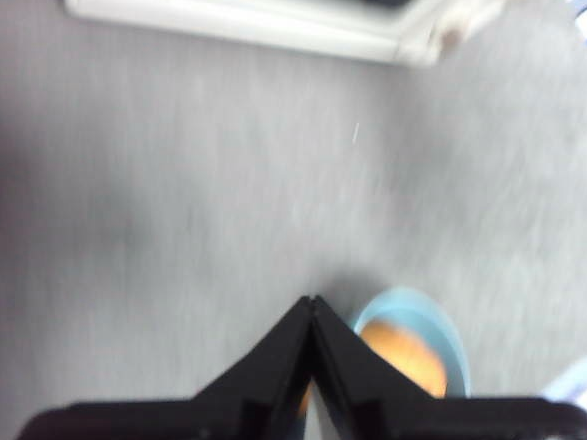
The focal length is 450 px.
With respect to the gripper, is the blue bowl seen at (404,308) located on the left or on the right? Answer in JSON.

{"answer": "right"}

Depth of the blue bowl from the viewer? I need it in cm. Answer in JSON.

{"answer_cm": 35.2}

